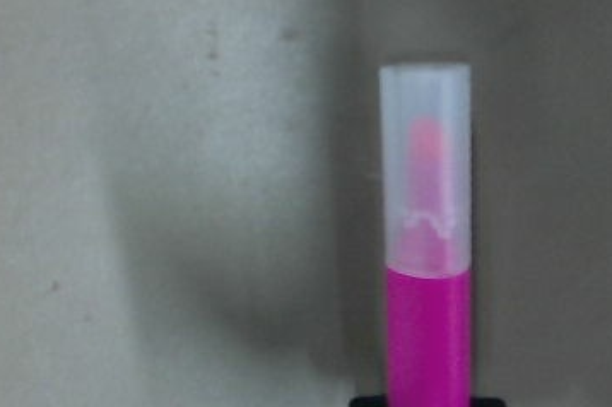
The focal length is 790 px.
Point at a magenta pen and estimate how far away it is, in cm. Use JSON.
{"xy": [423, 96], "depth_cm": 13.5}
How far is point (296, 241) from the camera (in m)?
0.157
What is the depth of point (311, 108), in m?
0.151
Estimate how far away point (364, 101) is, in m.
0.151
